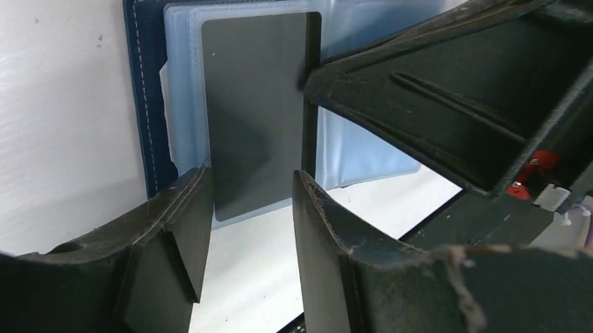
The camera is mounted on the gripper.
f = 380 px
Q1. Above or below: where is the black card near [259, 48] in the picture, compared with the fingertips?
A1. above

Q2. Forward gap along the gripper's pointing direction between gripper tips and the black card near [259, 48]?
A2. about 1.6 in

